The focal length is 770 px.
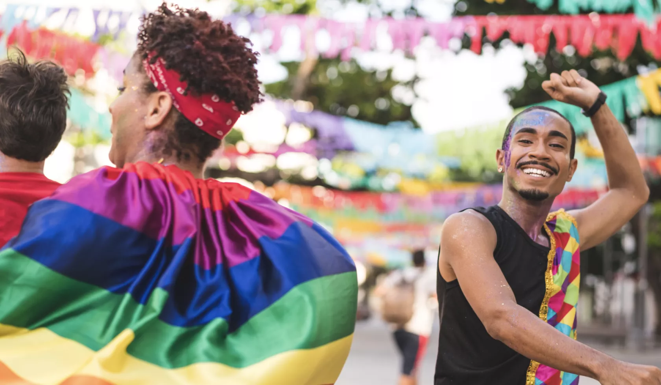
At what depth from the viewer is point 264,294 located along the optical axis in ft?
6.75

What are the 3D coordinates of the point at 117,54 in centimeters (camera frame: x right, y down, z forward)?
(-303, -197, 1090)

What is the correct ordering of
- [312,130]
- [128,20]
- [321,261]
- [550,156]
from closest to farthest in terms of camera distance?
[321,261] → [550,156] → [128,20] → [312,130]

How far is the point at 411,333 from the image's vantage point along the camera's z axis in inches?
289

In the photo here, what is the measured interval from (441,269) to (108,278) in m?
1.41

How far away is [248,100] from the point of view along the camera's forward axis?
236 cm

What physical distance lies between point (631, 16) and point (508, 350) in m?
7.40

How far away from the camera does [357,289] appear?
2.19 m

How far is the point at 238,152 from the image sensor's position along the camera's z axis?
16453 mm

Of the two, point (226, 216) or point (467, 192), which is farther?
point (467, 192)

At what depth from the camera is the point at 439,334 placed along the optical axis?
293cm

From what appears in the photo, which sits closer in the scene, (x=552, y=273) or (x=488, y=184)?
(x=552, y=273)

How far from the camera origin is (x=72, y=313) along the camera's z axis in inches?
74.3

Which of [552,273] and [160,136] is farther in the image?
[552,273]

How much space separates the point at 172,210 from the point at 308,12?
19.5 meters

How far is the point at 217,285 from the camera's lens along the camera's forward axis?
6.63 ft

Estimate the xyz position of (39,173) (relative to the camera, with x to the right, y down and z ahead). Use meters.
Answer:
(-1.06, -0.07, 2.78)

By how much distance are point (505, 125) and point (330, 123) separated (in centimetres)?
332

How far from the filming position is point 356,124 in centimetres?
1400

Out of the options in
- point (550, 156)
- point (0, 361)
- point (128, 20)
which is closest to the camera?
point (0, 361)

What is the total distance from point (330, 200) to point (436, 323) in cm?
617

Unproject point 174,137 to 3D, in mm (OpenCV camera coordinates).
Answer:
(-470, -166, 2307)

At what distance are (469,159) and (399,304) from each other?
263 inches
